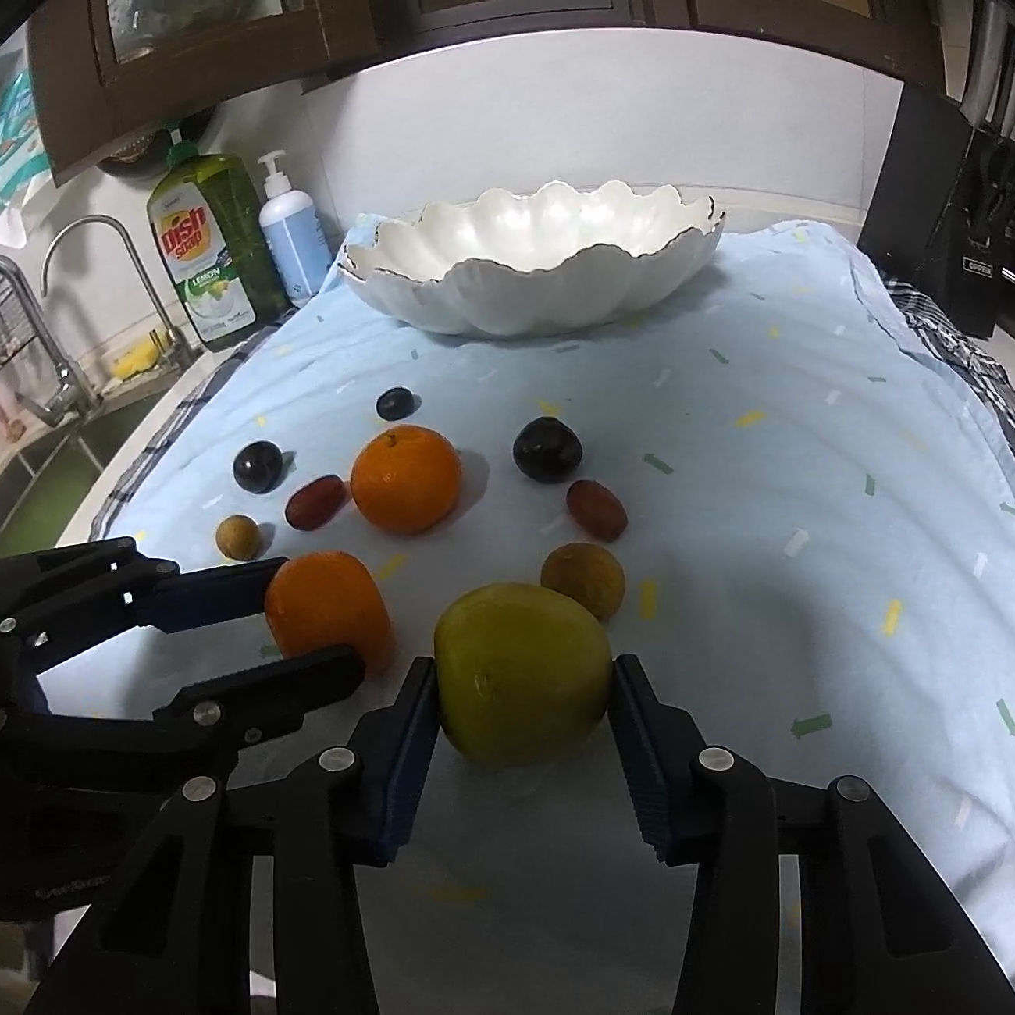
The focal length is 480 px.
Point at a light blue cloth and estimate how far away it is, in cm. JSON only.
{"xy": [836, 544], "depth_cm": 15.5}
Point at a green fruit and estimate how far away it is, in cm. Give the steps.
Position in the image: (524, 660)
Edges: (438, 681), (610, 664)
Span in pixels = sqrt((610 - 438)^2 + (681 - 664)^2) = 173 px
Actual span: about 4.0 cm
Depth = focal length * actual span / span in pixels = 480 * 4.0 / 173 = 11.1 cm
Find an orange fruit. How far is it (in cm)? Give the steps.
Position in the image: (407, 477)
Edges: (362, 514), (451, 445)
Span in pixels = sqrt((451 - 362)^2 + (514 - 445)^2) = 113 px
Actual span: about 4.5 cm
Depth = focal length * actual span / span in pixels = 480 * 4.5 / 113 = 19.1 cm
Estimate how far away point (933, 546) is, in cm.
14.4
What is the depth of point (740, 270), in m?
0.331
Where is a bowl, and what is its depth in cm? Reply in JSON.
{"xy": [619, 269], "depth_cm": 22.0}
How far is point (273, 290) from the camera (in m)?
0.414
